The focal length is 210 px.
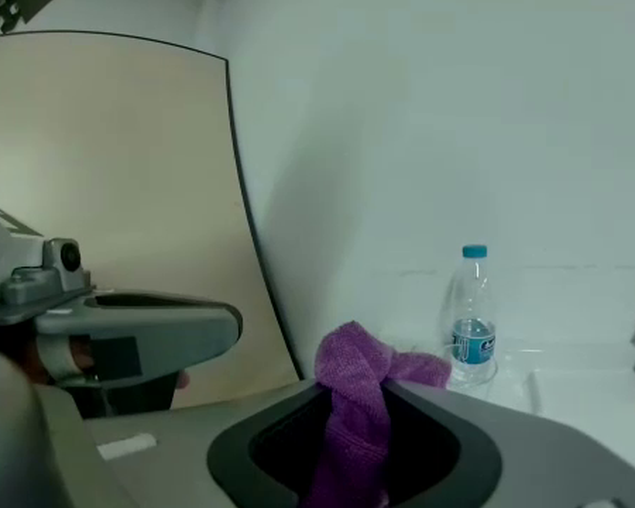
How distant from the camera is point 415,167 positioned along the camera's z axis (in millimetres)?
322

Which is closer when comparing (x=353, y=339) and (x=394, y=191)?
(x=353, y=339)

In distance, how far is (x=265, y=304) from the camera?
58.6 centimetres

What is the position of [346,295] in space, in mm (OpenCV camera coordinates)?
(61, 89, 448)

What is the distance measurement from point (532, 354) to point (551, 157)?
0.31 metres

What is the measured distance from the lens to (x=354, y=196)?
0.41 m

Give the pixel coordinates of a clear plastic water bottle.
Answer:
[472,319]

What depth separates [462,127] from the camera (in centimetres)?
26.2

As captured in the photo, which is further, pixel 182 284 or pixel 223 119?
pixel 223 119

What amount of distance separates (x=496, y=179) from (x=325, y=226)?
13.05 inches

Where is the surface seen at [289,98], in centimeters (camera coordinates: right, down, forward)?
(-8.3, -38.6, 48.7)

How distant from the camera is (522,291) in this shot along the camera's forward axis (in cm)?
22.6

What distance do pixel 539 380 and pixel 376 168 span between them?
452mm

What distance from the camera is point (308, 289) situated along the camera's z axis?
51.9 cm

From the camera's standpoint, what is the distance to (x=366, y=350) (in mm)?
94

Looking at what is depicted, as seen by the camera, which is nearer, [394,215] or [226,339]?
[226,339]

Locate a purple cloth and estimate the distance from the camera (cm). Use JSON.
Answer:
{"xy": [346, 361], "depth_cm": 9.2}

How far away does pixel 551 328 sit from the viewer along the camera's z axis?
193 millimetres

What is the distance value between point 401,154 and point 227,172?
1.608 ft
